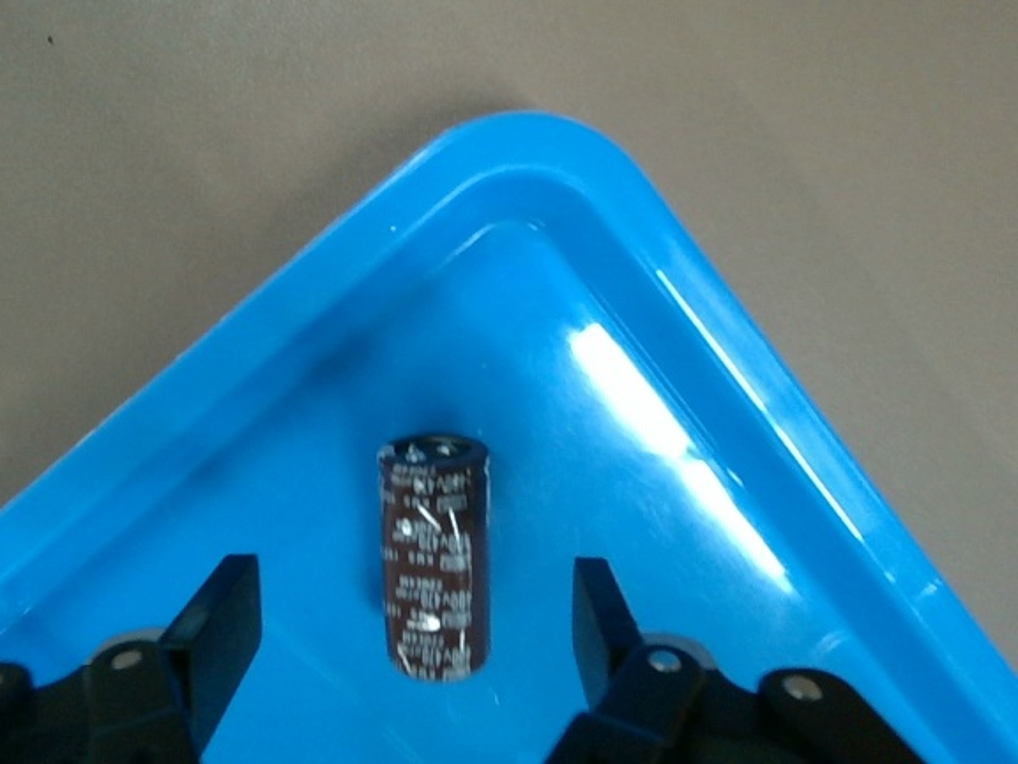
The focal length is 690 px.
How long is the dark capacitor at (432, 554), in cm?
6.6 cm
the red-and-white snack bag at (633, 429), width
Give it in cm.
I can't answer that: there isn't a red-and-white snack bag in the photo.
